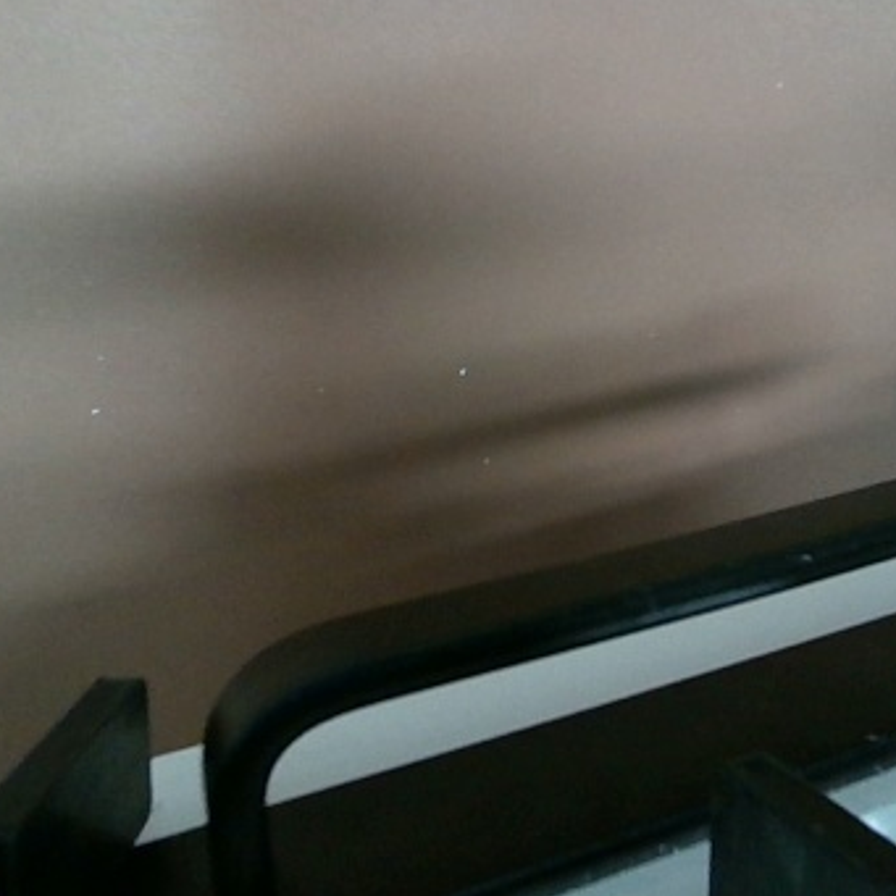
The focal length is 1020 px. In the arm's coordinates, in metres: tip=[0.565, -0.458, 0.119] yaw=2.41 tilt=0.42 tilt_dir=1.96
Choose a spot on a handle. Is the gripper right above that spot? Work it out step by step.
Handle: pixel (329, 671)
Spot straight below the gripper: (455, 703)
Gap right in the image ≈ -0.021 m
Gap up in the image ≈ 0.016 m
Image right, in the arm's axes = (cos(yaw), sin(yaw)) = (cos(2.41), sin(2.41)) = (-0.744, 0.668)
Image up, in the arm's axes = (-sin(yaw), cos(yaw)) = (-0.668, -0.744)
Move = gap right · image right + gap up · image up = -0.021 · (-0.744, 0.668) + 0.016 · (-0.668, -0.744) = (0.005, -0.026) m
New position = tip + move = (0.565, -0.458) + (0.005, -0.026) = (0.570, -0.484) m
Distance to move = √(0.005² + (-0.026)²) = 0.026 m
Lined up (within 0.02 m)? 0.026 ≥ 0.02, so no
